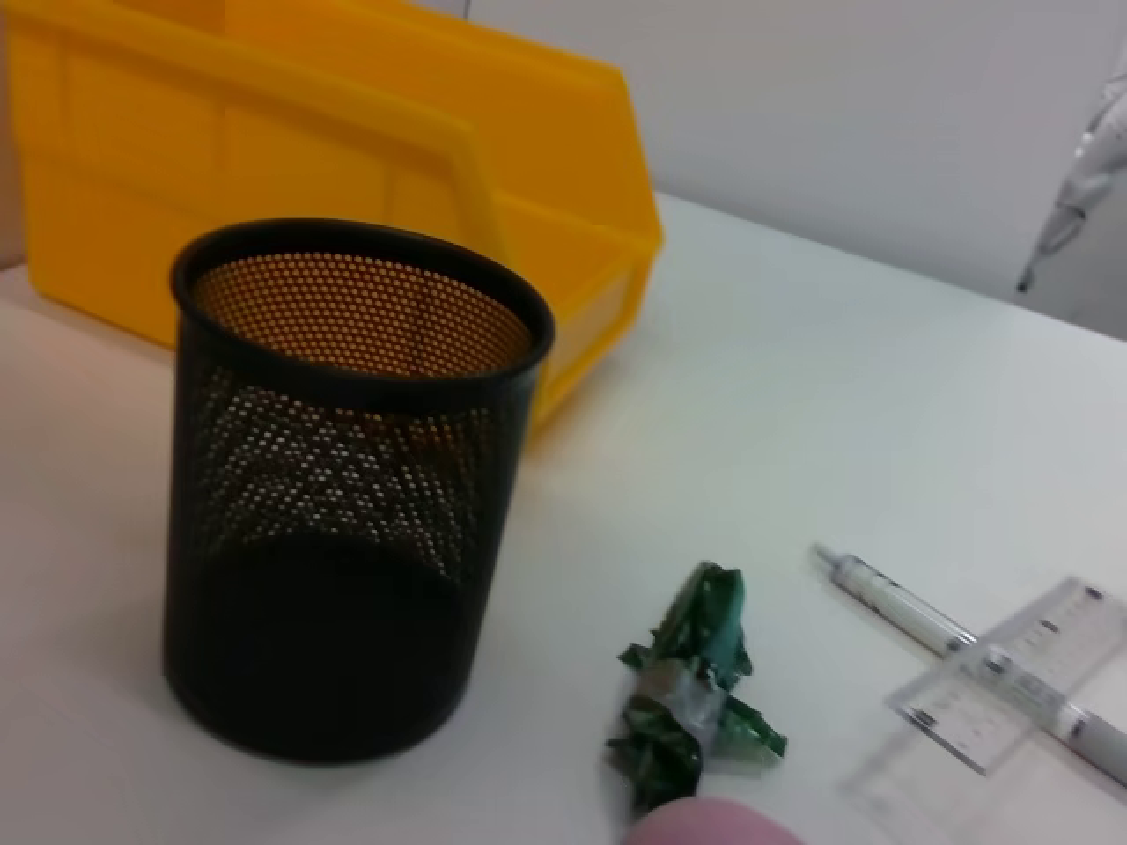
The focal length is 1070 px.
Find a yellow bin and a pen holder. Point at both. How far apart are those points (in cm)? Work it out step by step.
Yellow bin: at (178, 118), depth: about 34.3 cm
Pen holder: at (338, 342), depth: about 27.7 cm
Offset in the image plane: about 9.9 cm
Depth offset = 34.3 - 27.7 = 6.6 cm
Total distance = sqrt(offset in the image plane^2 + depth offset^2) = sqrt(9.9^2 + 6.6^2) = 11.9 cm
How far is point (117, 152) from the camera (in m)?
0.359
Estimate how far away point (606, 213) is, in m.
0.435
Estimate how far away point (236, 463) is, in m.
0.218
